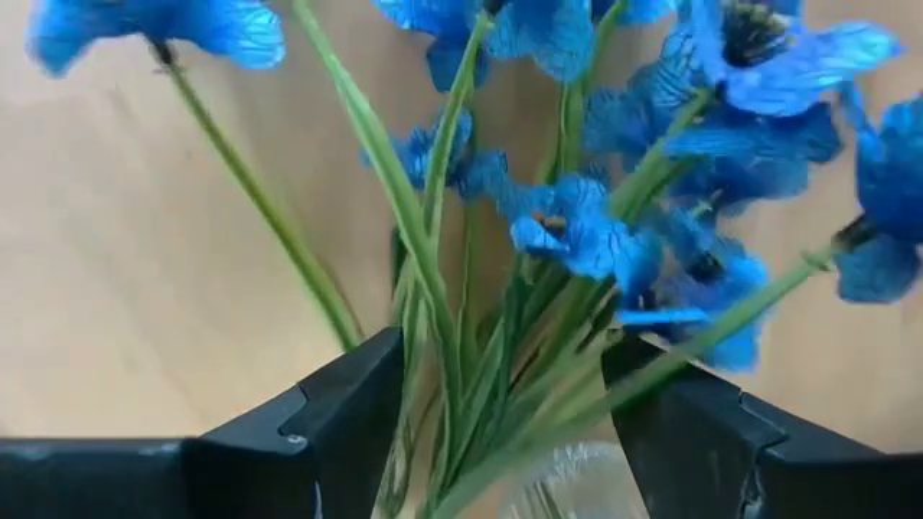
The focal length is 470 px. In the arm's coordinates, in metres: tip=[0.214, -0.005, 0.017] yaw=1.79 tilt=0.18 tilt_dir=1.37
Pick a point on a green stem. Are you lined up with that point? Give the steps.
Green stem: pixel (319, 281)
Where the gripper would land: (483, 287)
Offset right in the image ≈ -0.046 m
Offset up in the image ≈ 0.004 m
Image right, in the arm's axes = (cos(yaw), sin(yaw)) = (cos(1.79), sin(1.79)) = (-0.217, 0.976)
Image up, in the arm's axes = (-sin(yaw), cos(yaw)) = (-0.976, -0.217)
Move = offset right × image right + offset up × image up = -0.046 × (-0.217, 0.976) + 0.004 × (-0.976, -0.217) = (0.006, -0.046) m
Goal = tip + move = (0.214, -0.005) + (0.006, -0.046) = (0.220, -0.051) m
Length of the move = √(0.006² + (-0.046)²) = 0.046 m
Lined up (within 0.02 m)? 0.046 ≥ 0.02, so no
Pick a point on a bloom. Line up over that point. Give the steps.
Bloom: pixel (232, 28)
Where the gripper would land: (483, 287)
Offset right in the image ≈ -0.051 m
Offset up in the image ≈ 0.067 m
Image right, in the arm's axes = (cos(yaw), sin(yaw)) = (cos(1.79), sin(1.79)) = (-0.217, 0.976)
Image up, in the arm's axes = (-sin(yaw), cos(yaw)) = (-0.976, -0.217)
Move = offset right × image right + offset up × image up = -0.051 × (-0.217, 0.976) + 0.067 × (-0.976, -0.217) = (-0.054, -0.064) m
Goal = tip + move = (0.214, -0.005) + (-0.054, -0.064) = (0.160, -0.069) m
Length of the move = √((-0.054)² + (-0.064)²) = 0.084 m
Lined up already (within 0.02 m)? 0.084 ≥ 0.02, so no
